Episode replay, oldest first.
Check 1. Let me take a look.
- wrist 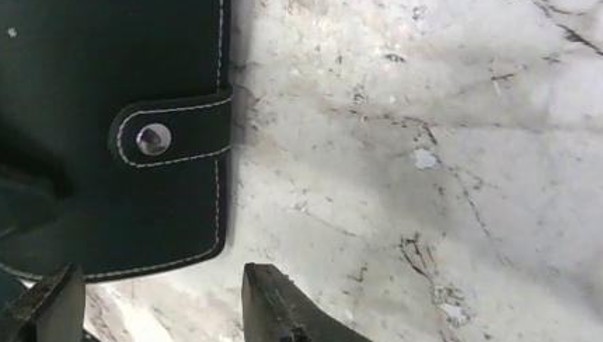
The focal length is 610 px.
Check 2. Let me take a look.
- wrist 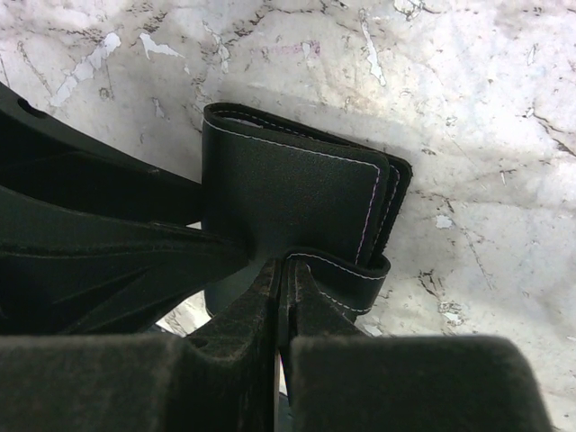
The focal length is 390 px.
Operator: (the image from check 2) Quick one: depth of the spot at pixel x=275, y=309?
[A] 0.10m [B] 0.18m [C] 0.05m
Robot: [A] 0.10m
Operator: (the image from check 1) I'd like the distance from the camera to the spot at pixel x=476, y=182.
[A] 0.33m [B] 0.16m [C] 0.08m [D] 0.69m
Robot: [B] 0.16m
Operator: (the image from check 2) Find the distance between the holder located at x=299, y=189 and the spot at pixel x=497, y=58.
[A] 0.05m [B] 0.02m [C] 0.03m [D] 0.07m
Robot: [D] 0.07m
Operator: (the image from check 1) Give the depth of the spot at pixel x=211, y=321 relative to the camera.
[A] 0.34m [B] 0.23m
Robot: [B] 0.23m
